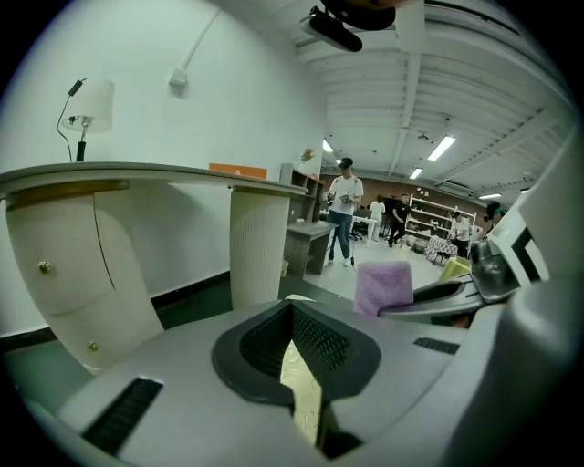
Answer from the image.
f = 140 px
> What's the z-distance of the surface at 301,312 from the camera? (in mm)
86 millimetres
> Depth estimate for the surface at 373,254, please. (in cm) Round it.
311 centimetres
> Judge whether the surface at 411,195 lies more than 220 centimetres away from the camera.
Yes
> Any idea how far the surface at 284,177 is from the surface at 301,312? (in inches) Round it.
53 inches
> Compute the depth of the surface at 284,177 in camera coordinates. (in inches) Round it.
51 inches
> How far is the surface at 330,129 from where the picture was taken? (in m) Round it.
2.89 metres
